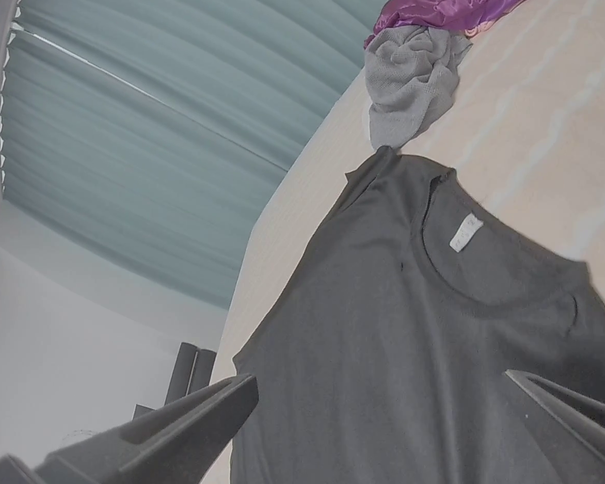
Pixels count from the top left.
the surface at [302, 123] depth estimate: 5 ft
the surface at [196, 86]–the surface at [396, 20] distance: 5 ft
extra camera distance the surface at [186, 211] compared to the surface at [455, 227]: 6 ft
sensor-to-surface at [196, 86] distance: 5 ft
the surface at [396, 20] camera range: 1 ft
